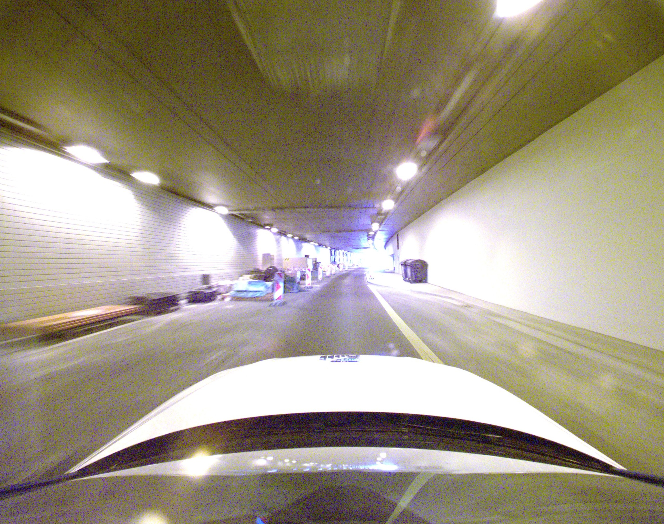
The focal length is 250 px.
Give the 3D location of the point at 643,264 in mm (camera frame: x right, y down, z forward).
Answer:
(4870, 57, 3946)

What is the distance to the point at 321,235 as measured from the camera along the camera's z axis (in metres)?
27.8

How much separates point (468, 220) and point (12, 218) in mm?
12759

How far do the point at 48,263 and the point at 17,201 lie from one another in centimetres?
141

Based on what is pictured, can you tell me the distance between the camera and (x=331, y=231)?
23961mm

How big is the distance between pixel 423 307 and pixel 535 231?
3667 millimetres

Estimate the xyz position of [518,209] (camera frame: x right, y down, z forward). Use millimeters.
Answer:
(4957, -1364, 6764)

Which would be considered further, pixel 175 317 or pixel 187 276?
pixel 187 276

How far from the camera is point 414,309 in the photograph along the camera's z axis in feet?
25.5

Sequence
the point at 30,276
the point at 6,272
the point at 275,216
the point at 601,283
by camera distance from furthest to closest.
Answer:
the point at 275,216
the point at 30,276
the point at 6,272
the point at 601,283

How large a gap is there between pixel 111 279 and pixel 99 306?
0.83 meters

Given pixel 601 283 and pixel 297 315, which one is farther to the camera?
pixel 297 315

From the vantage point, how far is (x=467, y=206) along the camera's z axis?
9675mm

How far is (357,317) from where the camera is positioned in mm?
6841

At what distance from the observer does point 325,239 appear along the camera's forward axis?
1266 inches

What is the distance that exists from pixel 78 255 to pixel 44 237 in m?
0.82

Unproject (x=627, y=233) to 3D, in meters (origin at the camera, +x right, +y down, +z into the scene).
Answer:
(4.87, -0.45, 4.16)

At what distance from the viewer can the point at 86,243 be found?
265 inches

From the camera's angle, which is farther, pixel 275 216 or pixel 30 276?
pixel 275 216

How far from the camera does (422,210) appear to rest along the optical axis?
14595mm

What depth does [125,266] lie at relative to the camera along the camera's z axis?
787 centimetres

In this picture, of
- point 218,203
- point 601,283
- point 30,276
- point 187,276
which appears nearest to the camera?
point 601,283

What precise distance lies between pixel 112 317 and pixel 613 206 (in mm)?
10864
